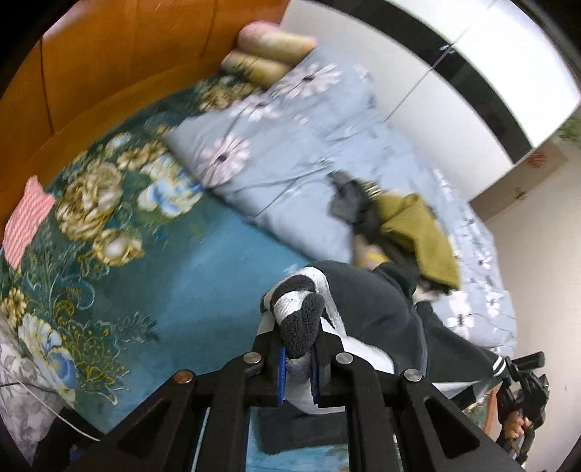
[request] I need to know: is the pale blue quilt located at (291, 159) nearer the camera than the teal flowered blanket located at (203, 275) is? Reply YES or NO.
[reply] NO
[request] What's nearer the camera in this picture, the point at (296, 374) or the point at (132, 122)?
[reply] The point at (296, 374)
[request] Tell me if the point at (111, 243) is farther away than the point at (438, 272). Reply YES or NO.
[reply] NO
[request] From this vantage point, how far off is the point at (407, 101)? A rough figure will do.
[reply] 47 inches
